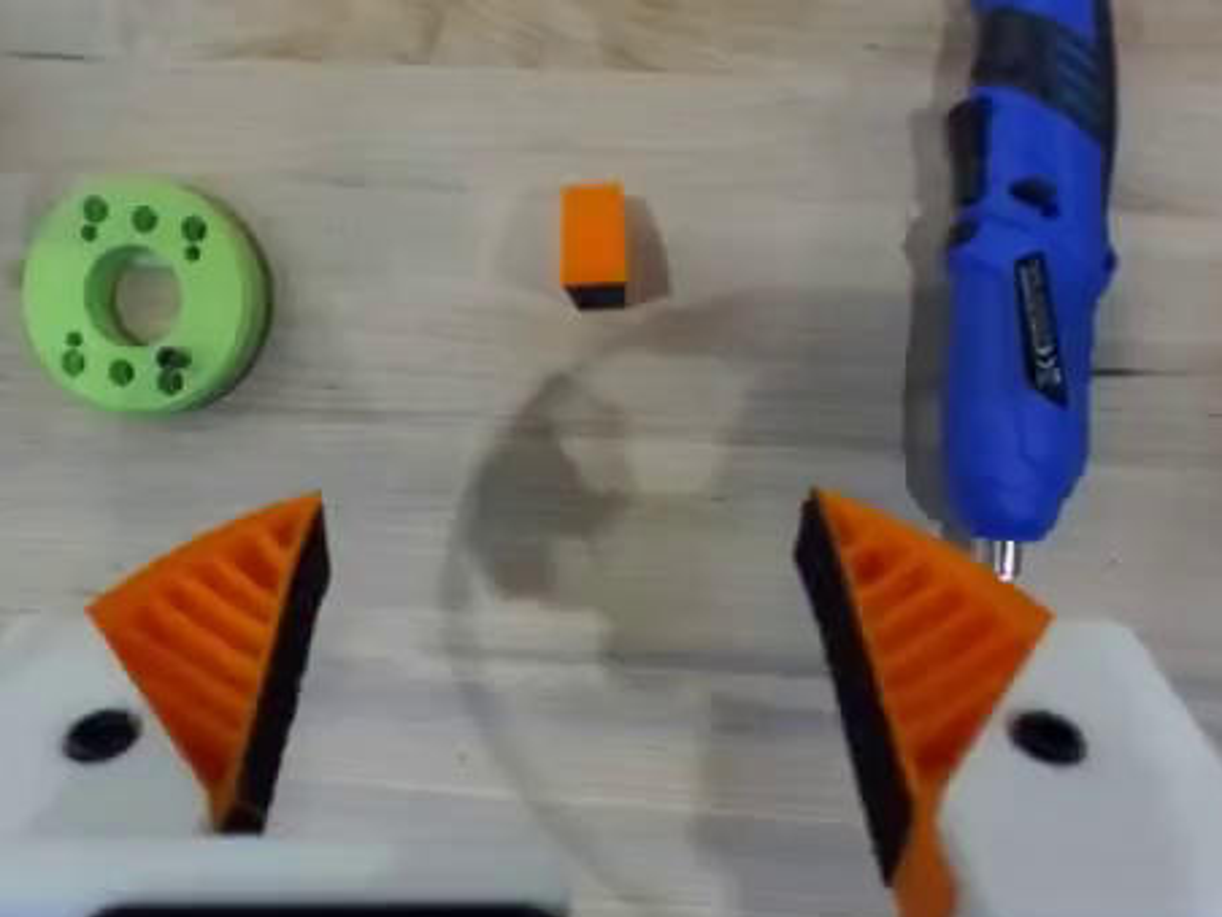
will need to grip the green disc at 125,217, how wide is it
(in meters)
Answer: Around 0.092m, I'd say.
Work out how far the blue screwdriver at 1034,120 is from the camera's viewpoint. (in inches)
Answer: Depth: 12.8in.
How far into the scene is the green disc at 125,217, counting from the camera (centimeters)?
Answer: The camera is 36.6cm from the green disc at 125,217.
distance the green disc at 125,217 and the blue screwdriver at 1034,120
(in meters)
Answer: 0.320m or so.
